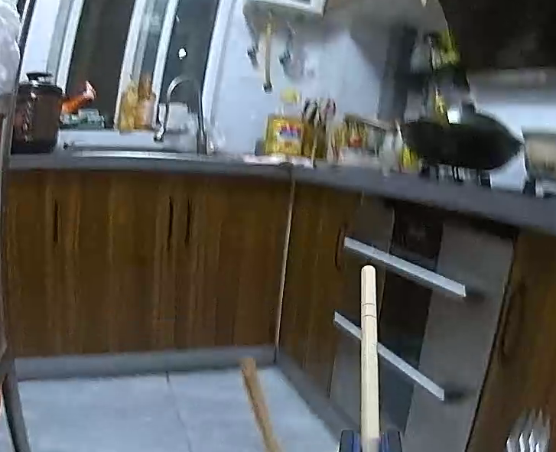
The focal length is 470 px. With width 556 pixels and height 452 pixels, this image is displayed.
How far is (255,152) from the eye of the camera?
2143mm

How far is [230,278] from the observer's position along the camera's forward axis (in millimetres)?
1687

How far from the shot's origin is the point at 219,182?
5.335 feet

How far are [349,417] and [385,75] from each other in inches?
59.45

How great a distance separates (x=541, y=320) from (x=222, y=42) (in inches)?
75.13

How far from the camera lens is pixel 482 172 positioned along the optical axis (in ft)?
4.093

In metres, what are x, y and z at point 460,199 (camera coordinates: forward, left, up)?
(0.844, -0.339, 0.059)

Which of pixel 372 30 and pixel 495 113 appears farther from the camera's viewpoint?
pixel 372 30

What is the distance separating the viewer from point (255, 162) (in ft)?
5.364

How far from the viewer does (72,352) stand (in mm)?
1530

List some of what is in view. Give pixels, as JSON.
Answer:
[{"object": "wooden handle", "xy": [264, 424]}]

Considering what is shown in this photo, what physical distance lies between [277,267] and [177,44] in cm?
121.4

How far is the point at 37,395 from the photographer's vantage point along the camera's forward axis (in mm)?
1406

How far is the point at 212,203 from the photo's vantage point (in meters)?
1.627

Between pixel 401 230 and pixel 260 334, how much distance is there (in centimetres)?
87.9

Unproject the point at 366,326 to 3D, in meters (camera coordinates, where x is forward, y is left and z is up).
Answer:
(0.154, -0.030, -0.034)

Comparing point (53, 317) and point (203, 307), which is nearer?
point (53, 317)

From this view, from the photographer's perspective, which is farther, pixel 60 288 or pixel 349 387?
pixel 60 288
